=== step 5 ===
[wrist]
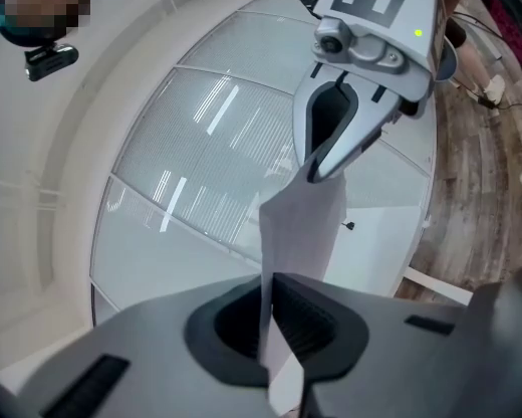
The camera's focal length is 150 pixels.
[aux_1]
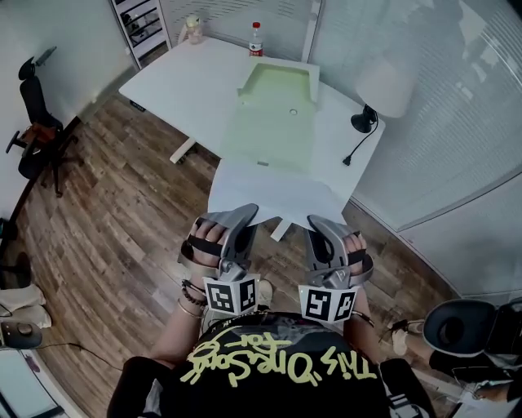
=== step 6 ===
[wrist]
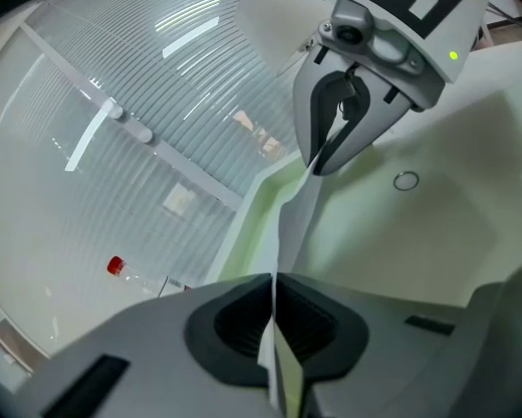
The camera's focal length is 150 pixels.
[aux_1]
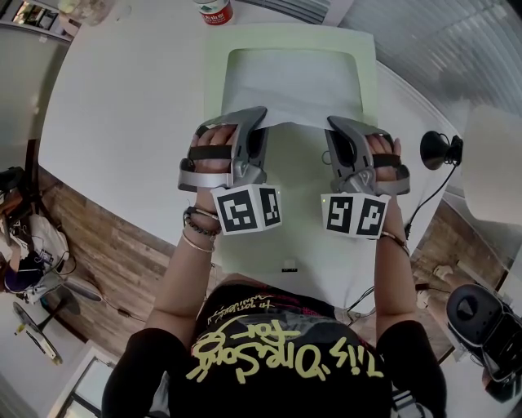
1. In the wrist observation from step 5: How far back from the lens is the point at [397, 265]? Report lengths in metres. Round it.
Somewhere near 0.24 m.
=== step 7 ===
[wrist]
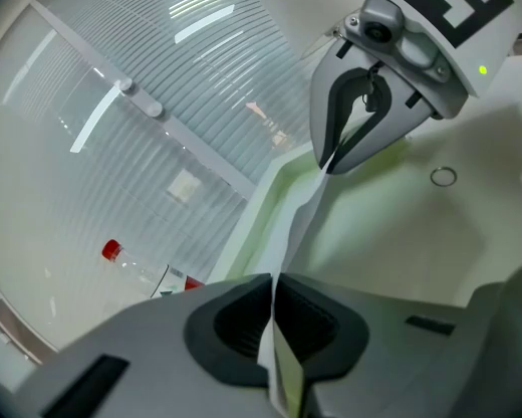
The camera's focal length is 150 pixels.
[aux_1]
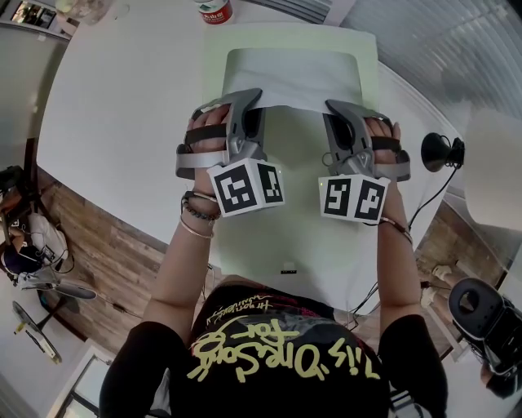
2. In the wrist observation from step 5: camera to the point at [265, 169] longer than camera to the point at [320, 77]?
yes
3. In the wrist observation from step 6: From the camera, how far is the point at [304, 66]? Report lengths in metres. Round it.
It's about 0.10 m away.
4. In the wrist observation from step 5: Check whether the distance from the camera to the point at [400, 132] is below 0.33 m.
no
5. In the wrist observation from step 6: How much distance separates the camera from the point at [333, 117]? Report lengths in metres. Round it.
Roughly 0.13 m.
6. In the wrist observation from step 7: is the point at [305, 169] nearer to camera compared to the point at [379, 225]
no
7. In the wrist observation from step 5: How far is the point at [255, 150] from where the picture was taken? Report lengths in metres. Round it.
It's roughly 0.86 m from the lens.
